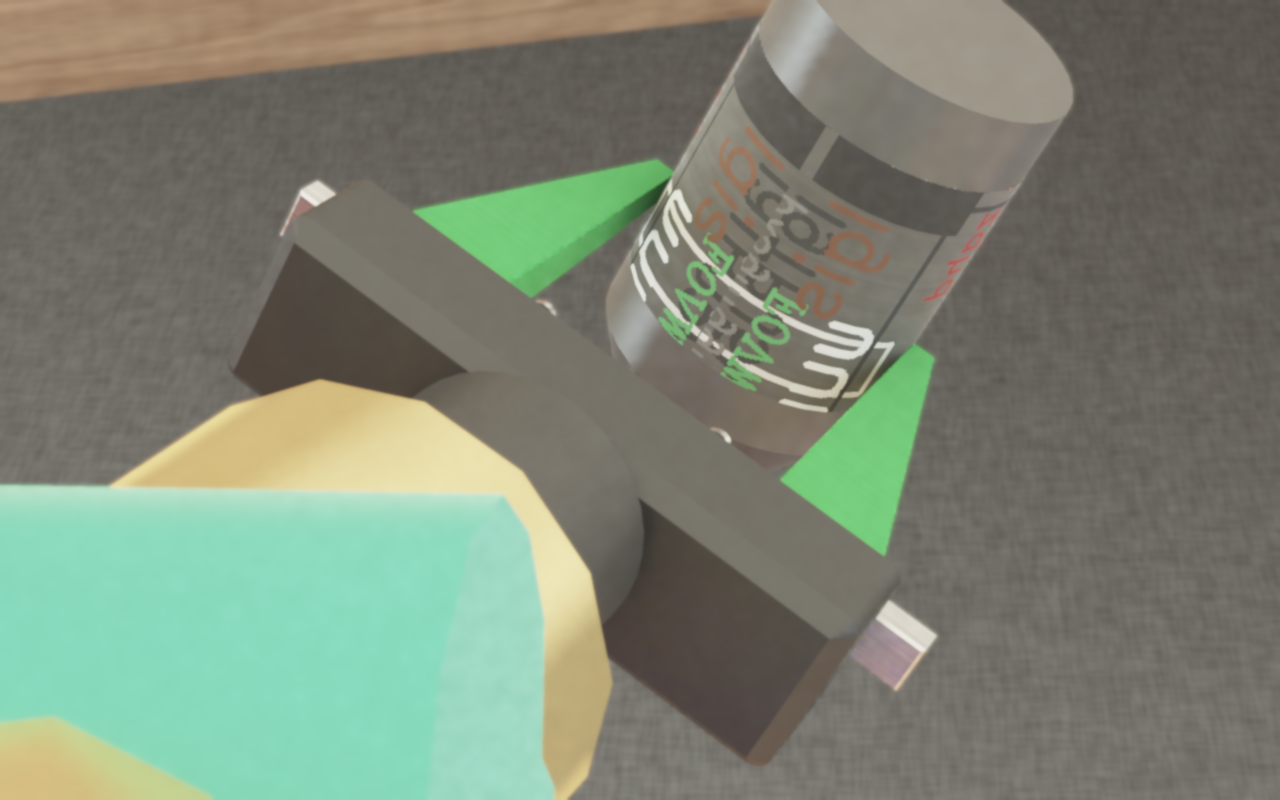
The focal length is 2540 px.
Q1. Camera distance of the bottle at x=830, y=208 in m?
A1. 0.430

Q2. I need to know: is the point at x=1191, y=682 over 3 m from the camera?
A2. No

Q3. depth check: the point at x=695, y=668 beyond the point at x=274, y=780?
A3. Yes

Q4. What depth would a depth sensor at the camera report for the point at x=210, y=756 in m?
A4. 0.244

